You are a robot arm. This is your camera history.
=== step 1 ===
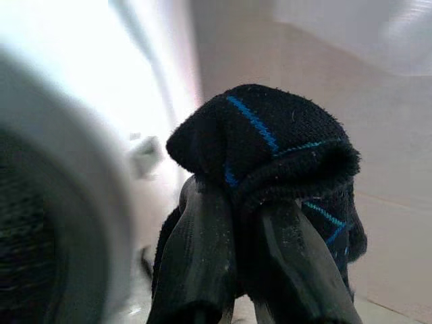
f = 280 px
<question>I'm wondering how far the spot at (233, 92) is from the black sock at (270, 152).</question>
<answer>23 mm.</answer>
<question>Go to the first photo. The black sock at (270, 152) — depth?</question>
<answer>68 mm.</answer>
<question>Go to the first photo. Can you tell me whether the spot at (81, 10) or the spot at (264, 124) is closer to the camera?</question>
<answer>The spot at (264, 124).</answer>
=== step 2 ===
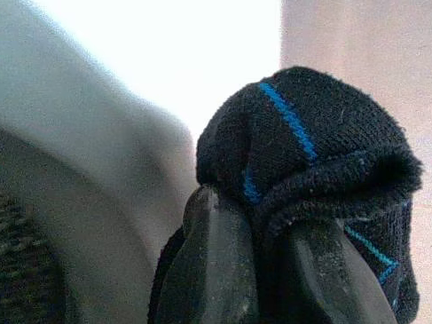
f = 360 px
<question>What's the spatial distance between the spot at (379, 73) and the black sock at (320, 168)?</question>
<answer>237 mm.</answer>
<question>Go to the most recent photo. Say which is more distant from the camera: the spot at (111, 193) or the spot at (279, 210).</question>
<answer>The spot at (111, 193).</answer>
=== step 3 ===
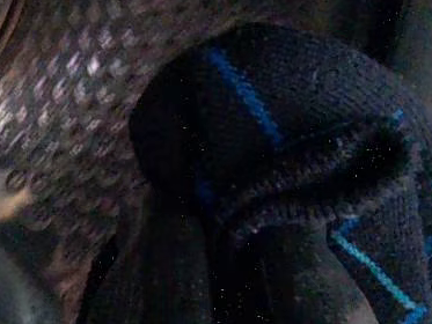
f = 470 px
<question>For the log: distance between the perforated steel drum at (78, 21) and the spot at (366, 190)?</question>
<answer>362 mm.</answer>
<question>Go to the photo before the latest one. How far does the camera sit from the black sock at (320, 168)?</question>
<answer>67 mm.</answer>
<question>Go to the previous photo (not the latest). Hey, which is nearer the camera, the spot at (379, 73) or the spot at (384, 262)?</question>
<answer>The spot at (384, 262).</answer>
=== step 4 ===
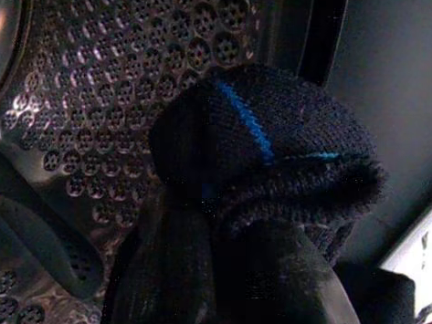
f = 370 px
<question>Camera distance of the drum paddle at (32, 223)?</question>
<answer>355 mm.</answer>
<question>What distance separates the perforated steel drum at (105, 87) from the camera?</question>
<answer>399 mm.</answer>
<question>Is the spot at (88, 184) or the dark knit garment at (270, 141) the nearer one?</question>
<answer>The dark knit garment at (270, 141).</answer>
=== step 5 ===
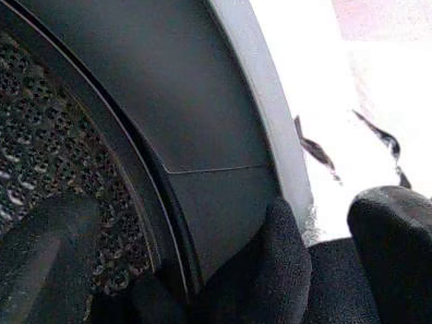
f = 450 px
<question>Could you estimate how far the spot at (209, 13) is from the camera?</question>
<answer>146 mm.</answer>
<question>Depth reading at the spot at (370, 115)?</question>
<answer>323 mm.</answer>
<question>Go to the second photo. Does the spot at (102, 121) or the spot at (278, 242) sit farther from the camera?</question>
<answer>The spot at (102, 121).</answer>
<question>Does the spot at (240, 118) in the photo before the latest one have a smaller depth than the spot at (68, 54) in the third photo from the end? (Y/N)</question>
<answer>Y.</answer>
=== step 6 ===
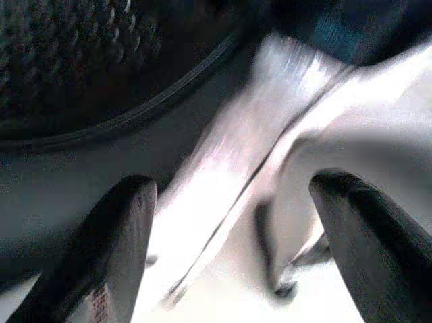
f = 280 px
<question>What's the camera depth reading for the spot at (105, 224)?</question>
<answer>65 mm.</answer>
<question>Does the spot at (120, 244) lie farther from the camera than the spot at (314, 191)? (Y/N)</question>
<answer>N.</answer>
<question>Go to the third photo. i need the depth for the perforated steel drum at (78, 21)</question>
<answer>385 mm.</answer>
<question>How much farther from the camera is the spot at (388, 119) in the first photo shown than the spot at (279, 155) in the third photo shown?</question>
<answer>182 mm.</answer>
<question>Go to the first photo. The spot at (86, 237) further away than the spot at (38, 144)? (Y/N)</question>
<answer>Y.</answer>
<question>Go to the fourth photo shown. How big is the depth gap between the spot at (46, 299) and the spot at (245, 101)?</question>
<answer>260 mm.</answer>
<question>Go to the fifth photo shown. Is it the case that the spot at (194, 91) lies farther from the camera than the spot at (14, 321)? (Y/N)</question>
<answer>Y.</answer>
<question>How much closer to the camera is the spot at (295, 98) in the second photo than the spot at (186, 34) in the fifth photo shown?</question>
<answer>80 mm.</answer>
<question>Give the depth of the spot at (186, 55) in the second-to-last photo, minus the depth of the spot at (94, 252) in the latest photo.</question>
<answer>104 mm.</answer>
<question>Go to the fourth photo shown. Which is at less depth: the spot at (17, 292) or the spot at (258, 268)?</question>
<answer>The spot at (258, 268).</answer>
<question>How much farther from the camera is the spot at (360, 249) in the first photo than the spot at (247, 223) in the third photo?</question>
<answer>50 mm.</answer>
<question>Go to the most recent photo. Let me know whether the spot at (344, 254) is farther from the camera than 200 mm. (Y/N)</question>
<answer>N.</answer>
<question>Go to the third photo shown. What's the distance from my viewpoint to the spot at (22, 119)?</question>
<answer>411 mm.</answer>
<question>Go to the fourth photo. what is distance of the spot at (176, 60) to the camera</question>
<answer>348 mm.</answer>
